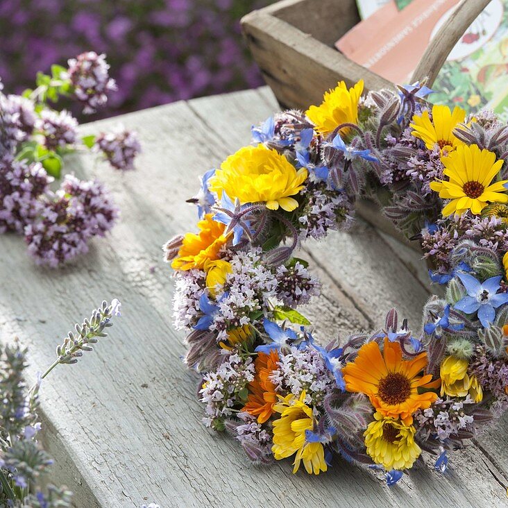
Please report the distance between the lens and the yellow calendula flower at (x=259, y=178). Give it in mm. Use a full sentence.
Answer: The distance between the camera and the yellow calendula flower at (x=259, y=178) comes out to 834mm.
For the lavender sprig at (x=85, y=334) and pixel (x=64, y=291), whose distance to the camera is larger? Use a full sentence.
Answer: Looking at the lavender sprig at (x=85, y=334) and pixel (x=64, y=291), the one further back is pixel (x=64, y=291).
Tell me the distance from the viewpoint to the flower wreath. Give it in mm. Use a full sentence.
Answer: Along the camera's viewing axis, the flower wreath is 801mm out.
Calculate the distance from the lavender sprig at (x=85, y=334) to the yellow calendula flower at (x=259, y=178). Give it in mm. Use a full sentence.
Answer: The distance of the lavender sprig at (x=85, y=334) from the yellow calendula flower at (x=259, y=178) is about 150mm.
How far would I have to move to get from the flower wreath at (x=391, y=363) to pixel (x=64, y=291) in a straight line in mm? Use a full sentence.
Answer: A string stretched from the flower wreath at (x=391, y=363) to pixel (x=64, y=291) would measure 307mm.
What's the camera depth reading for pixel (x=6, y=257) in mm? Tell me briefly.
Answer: The depth of pixel (x=6, y=257) is 1017mm.
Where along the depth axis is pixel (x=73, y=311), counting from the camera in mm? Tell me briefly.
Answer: Along the camera's viewing axis, pixel (x=73, y=311) is 959mm out.
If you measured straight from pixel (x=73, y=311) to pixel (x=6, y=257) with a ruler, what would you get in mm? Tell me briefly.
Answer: The straight-line distance between pixel (x=73, y=311) and pixel (x=6, y=257) is 96mm.
